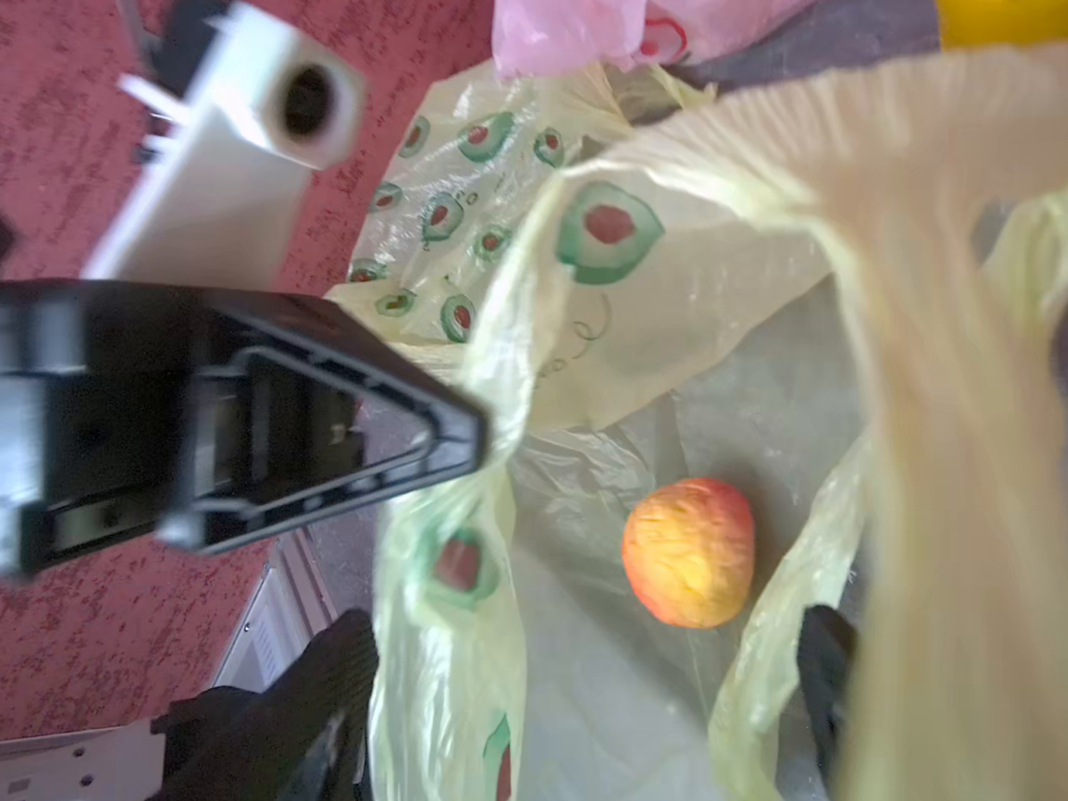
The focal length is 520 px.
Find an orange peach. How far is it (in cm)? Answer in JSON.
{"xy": [691, 532], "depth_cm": 25.7}
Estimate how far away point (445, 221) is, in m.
0.56
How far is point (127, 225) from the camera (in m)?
0.15
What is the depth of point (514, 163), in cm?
50.9
